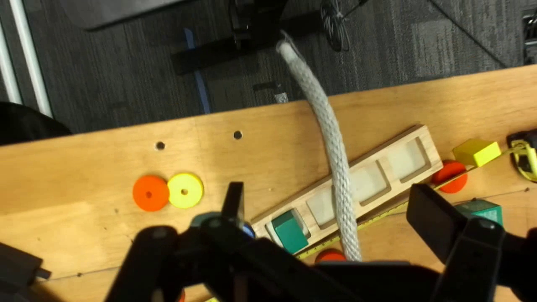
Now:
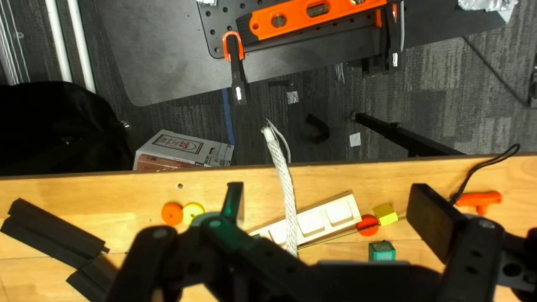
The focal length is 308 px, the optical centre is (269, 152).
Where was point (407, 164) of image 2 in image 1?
[493, 75]
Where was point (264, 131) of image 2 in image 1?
[281, 47]
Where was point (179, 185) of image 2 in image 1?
[159, 145]
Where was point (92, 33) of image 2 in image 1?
[44, 51]
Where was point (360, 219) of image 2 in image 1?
[440, 166]
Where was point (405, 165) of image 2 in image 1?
[489, 77]
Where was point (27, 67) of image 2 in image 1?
out of view
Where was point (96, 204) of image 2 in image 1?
[22, 195]
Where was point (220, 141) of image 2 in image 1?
hidden
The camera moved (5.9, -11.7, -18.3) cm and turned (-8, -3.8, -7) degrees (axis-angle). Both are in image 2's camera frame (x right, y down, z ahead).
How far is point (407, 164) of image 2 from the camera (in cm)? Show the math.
Same point in image 1: (493, 75)
Lens distortion: small
With the camera's turn undone = (493, 75) rotated by (8, 3.8, 7) degrees = (548, 54)
Disparity in x = 548 - 407 = 141 px
Pixels from centre = 548 - 269 = 279 px
Depth = (focal length * move right - pixels from centre * move ahead) / disparity = (308 * 5.9 - 279 * (-18.3)) / 141 = (1817.2 - (-5105.7)) / 141 = 6922.9 / 141 = 49.1 cm
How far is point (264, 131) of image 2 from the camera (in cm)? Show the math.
Same point in image 1: (281, 47)
Lens distortion: small
With the camera's turn undone = (281, 47) rotated by (8, 3.8, 7) degrees = (319, -1)
Disparity in y = -1 - 131 = -132 px
Pixels from centre = -1 - 152 = -153 px
Depth = (focal length * move down - pixels from centre * move ahead) / disparity = (308 * (-11.7) - (-153) * (-18.3)) / (-132) = (-3603.6 - 2799.9) / (-132) = -6403.5 / (-132) = 48.5 cm
